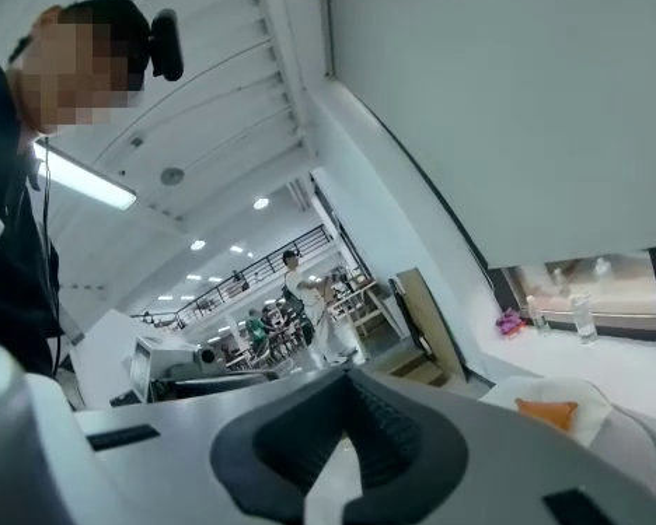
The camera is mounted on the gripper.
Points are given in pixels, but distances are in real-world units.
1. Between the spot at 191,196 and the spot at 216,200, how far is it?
The distance is about 32.6 centimeters.
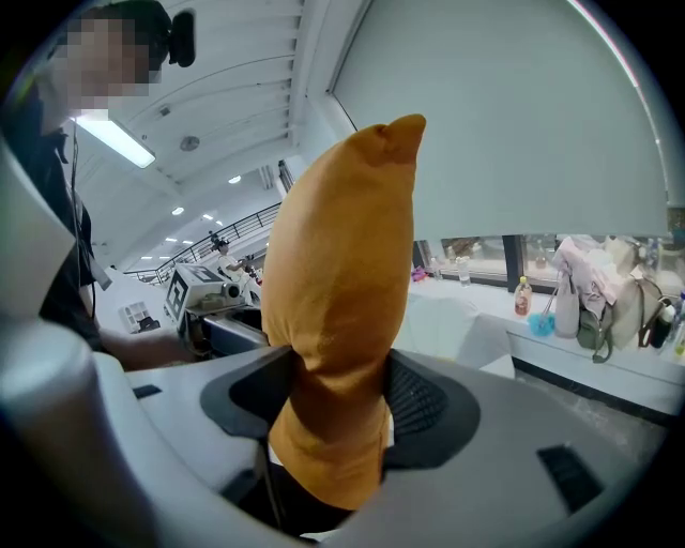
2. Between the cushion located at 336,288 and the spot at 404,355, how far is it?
The distance is about 5.0 centimeters.
